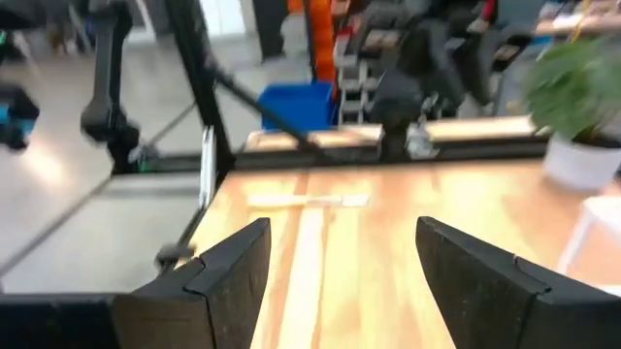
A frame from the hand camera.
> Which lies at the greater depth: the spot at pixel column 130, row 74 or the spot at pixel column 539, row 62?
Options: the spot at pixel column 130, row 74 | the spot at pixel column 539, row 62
the spot at pixel column 130, row 74
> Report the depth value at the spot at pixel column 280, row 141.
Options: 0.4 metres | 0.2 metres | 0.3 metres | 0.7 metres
0.7 metres
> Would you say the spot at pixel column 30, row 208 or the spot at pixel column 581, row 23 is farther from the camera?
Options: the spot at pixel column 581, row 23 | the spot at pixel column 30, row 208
the spot at pixel column 30, row 208
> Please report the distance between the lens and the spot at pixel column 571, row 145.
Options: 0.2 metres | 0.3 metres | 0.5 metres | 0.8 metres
0.5 metres
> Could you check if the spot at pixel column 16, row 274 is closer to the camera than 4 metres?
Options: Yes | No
Yes
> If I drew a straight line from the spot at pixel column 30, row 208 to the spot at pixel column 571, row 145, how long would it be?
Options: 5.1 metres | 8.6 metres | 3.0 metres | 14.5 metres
3.0 metres
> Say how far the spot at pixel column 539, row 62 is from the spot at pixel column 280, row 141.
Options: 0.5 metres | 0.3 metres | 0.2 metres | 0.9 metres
0.5 metres
